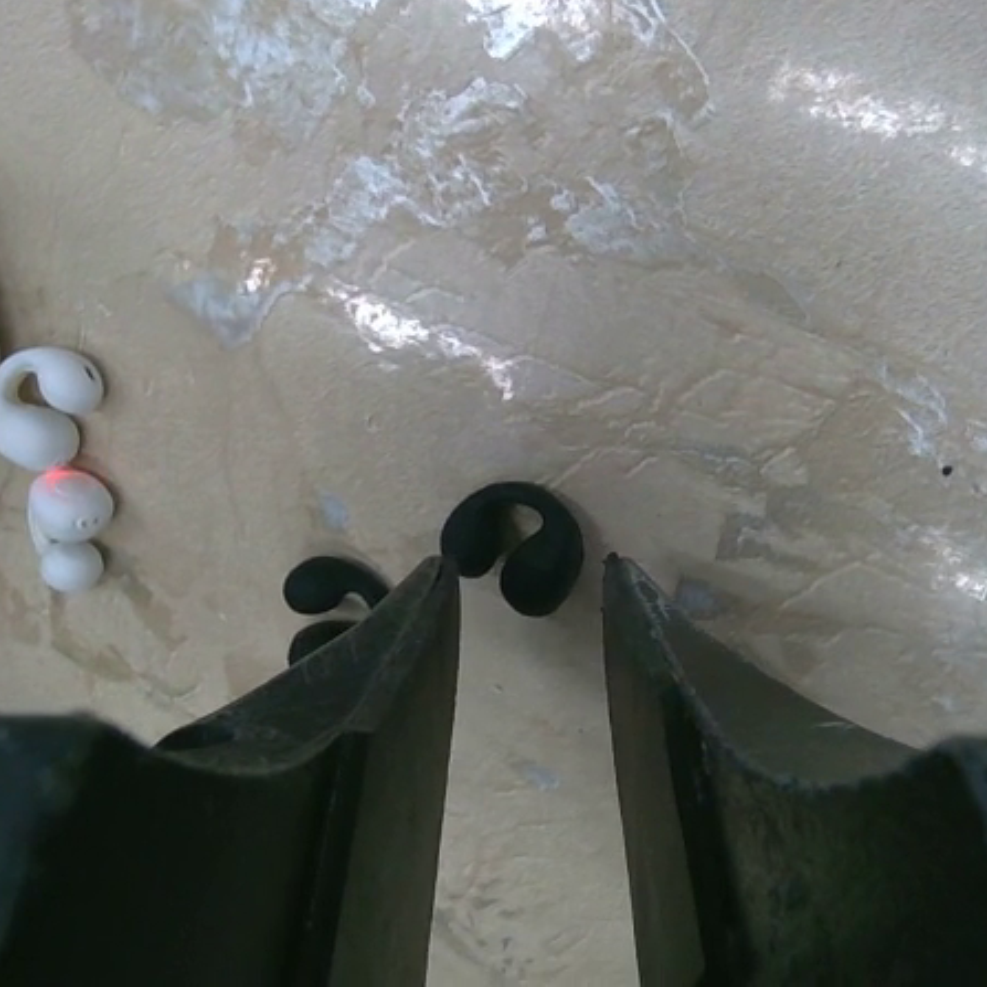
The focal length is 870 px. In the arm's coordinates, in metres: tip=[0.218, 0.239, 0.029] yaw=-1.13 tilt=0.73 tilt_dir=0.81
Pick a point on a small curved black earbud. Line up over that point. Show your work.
Small curved black earbud: pixel (542, 572)
Spot straight below the gripper: (553, 550)
Error right in the image ≈ -0.002 m
Error up in the image ≈ -0.005 m
Image right, in the arm's axes = (cos(yaw), sin(yaw)) = (cos(-1.13), sin(-1.13)) = (0.427, -0.904)
Image up, in the arm's axes = (-sin(yaw), cos(yaw)) = (0.904, 0.427)
Move = error right × image right + error up × image up = -0.002 × (0.427, -0.904) + (-0.005) × (0.904, 0.427) = (-0.005, 0.000) m
Target = tip + move = (0.218, 0.239) + (-0.005, 0.000) = (0.213, 0.239) m
Distance to move = √((-0.005)² + 0.000²) = 0.005 m
Lined up before moving (within 0.02 m)? 0.005 < 0.02, so yes
